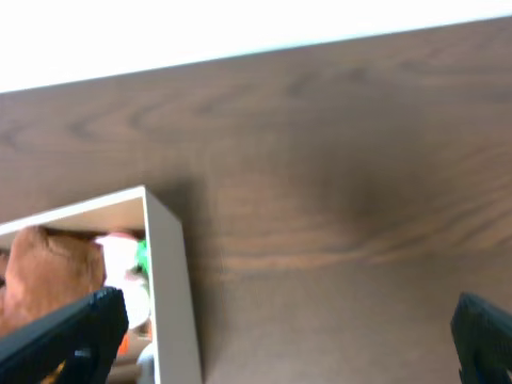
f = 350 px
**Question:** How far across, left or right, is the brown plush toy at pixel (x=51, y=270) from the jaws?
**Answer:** 0.214 m left

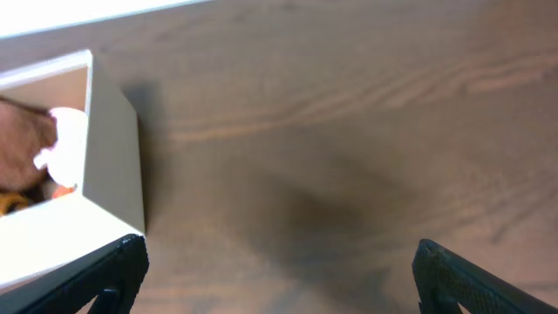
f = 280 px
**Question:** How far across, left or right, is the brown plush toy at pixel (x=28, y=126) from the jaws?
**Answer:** 0.258 m left

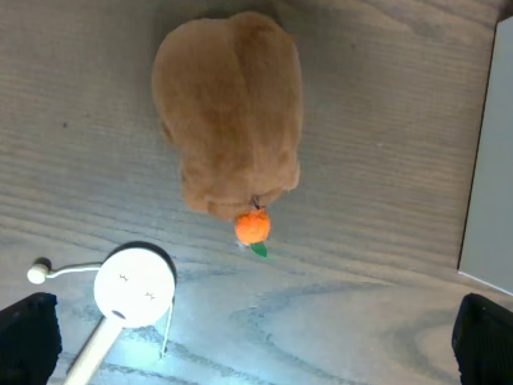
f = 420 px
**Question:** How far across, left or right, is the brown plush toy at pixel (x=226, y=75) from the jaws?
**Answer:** 0.011 m left

